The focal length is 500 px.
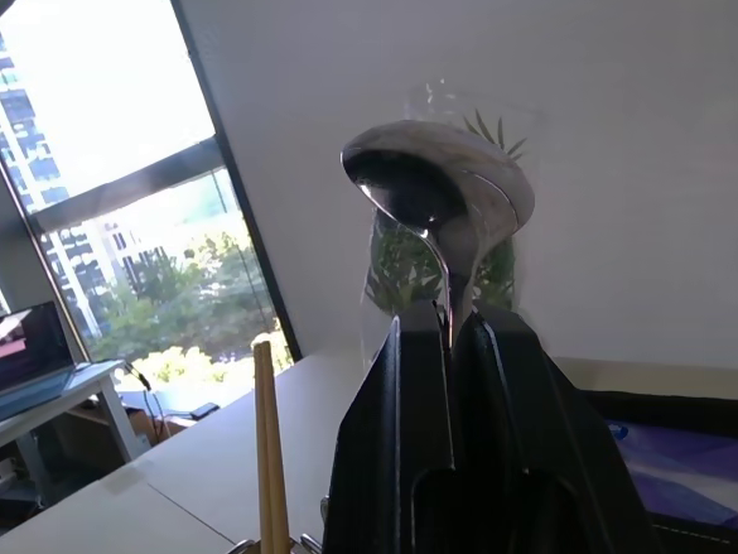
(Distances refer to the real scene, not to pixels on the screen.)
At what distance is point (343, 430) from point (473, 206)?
0.055 m

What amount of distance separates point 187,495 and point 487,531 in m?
0.622

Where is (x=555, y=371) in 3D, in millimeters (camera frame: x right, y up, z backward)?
(26, -13, -69)

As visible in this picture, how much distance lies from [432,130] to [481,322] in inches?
1.70

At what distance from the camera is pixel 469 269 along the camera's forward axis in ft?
0.321

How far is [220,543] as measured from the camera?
47.8 centimetres

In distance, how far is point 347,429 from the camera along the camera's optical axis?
6.7 centimetres

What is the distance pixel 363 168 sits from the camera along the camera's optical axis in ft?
0.341

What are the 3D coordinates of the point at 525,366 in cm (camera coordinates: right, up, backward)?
(2.2, -1.2, -6.9)

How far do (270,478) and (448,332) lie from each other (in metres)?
0.153

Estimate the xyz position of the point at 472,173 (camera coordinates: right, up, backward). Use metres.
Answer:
(0.021, 0.021, -0.102)

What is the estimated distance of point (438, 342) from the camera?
0.075 metres

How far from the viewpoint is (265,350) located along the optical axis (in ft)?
0.772

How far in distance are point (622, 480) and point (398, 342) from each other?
0.113 feet

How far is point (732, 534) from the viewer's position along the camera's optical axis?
0.242 metres

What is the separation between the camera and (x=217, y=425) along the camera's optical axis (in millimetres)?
763

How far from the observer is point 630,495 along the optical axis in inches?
2.25
